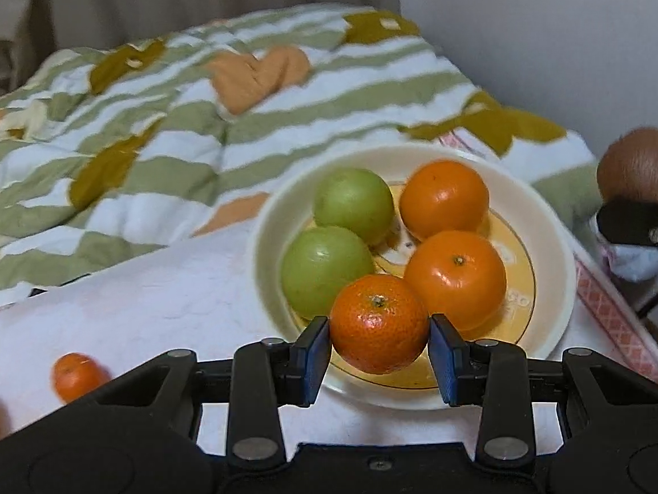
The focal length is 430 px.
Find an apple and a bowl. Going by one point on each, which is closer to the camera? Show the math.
Apple: at (326, 258), depth ≈ 22.4 cm
Bowl: at (526, 232), depth ≈ 28.8 cm
Depths: 22.4 < 28.8
Closer to the camera: apple
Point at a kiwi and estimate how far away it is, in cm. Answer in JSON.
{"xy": [646, 165], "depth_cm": 15.0}
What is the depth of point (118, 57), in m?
0.898
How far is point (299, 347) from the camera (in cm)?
11.5
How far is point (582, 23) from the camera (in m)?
0.663
